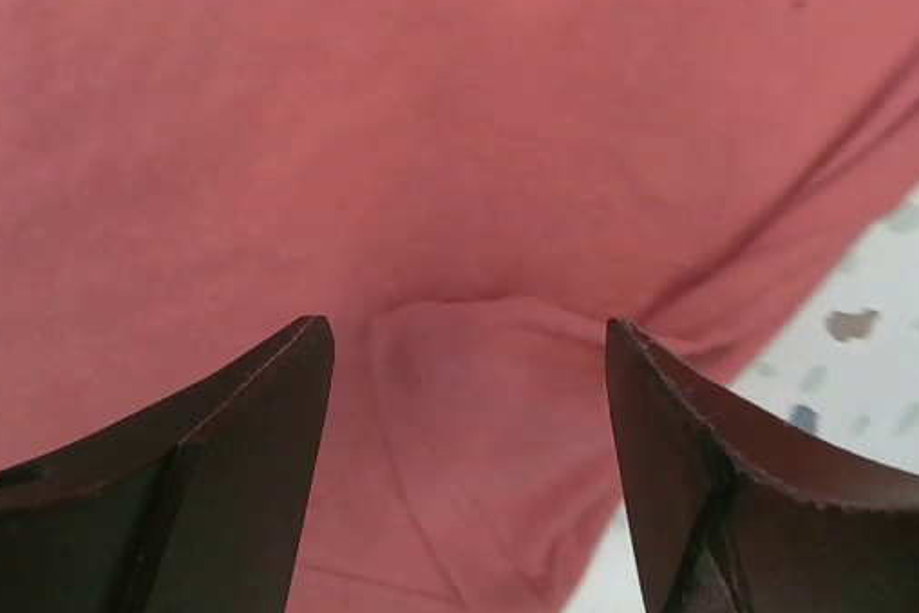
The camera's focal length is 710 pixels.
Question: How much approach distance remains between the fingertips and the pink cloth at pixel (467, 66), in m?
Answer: 0.113 meters

